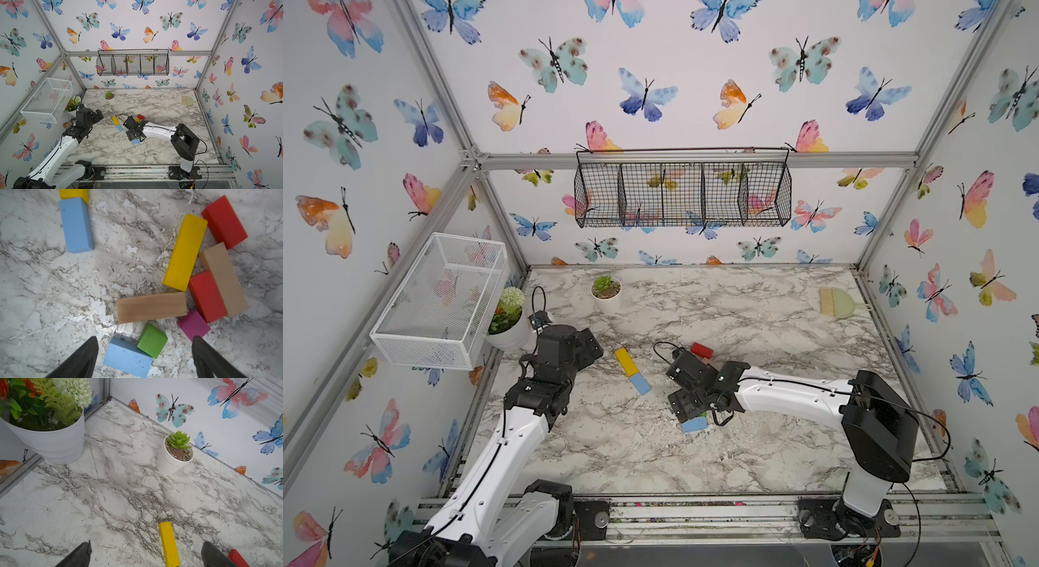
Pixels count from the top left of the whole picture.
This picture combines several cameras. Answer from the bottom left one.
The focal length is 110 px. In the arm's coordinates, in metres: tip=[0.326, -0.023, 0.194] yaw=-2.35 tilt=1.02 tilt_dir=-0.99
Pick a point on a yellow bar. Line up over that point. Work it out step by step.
Yellow bar: at (169, 544)
Spot straight below the gripper: (117, 549)
Gap right in the picture ≈ 0.119 m
Gap up in the picture ≈ 0.009 m
Picture right, in the arm's axes = (cos(yaw), sin(yaw)) = (cos(-2.35), sin(-2.35)) = (-0.703, -0.711)
Picture up, in the arm's axes = (-sin(yaw), cos(yaw)) = (0.711, -0.703)
Move = gap right × picture right + gap up × picture up = 0.119 × (-0.703, -0.711) + 0.009 × (0.711, -0.703) = (-0.077, -0.091) m
New position = tip + move = (0.326, -0.023) + (-0.077, -0.091) = (0.249, -0.114) m
Distance to move = √((-0.077)² + (-0.091)²) = 0.119 m
Lined up before the move (within 0.02 m)? 0.119 ≥ 0.02, so no
